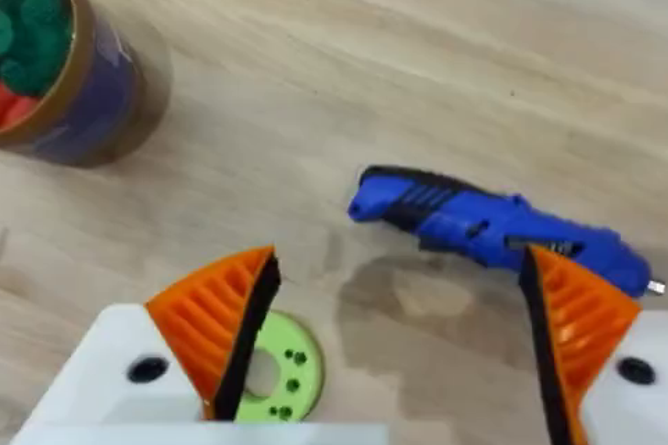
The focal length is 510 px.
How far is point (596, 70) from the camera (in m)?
0.387
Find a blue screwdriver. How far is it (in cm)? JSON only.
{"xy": [489, 224], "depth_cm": 31.3}
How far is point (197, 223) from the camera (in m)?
0.397
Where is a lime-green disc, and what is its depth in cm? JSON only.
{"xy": [272, 374], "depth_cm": 37.0}
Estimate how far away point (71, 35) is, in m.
0.333
